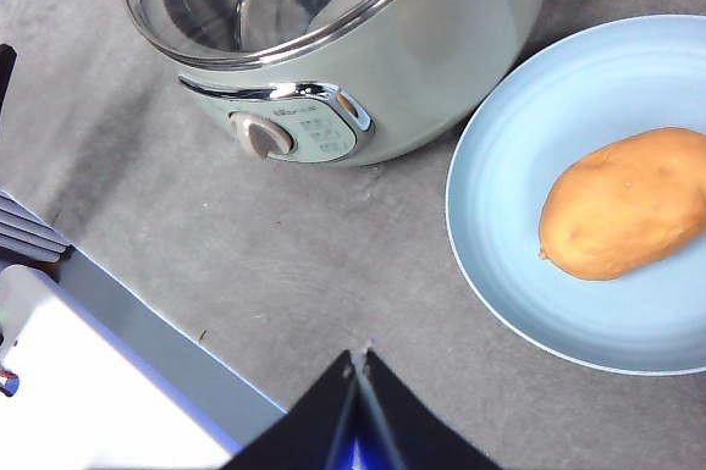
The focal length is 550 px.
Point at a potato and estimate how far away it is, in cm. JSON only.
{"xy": [638, 203], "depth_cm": 25.5}
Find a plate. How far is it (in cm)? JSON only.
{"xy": [531, 285], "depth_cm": 31.7}
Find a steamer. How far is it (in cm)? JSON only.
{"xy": [360, 53], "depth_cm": 26.8}
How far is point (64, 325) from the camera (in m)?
0.47
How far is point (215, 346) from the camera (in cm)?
40.2
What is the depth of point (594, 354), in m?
0.28
